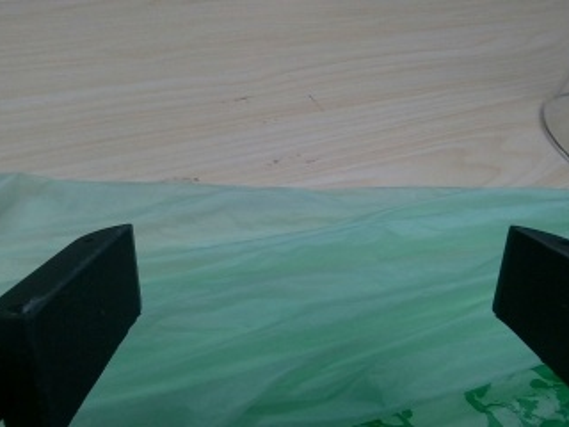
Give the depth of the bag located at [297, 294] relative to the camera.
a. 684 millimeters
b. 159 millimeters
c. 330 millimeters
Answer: b
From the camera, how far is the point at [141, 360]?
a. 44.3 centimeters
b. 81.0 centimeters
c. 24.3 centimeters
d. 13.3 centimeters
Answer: d
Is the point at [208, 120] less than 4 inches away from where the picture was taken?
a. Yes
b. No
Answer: b
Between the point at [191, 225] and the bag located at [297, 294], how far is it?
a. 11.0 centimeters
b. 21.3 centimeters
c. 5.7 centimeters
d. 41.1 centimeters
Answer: c
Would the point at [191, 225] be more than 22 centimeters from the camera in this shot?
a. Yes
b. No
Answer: b
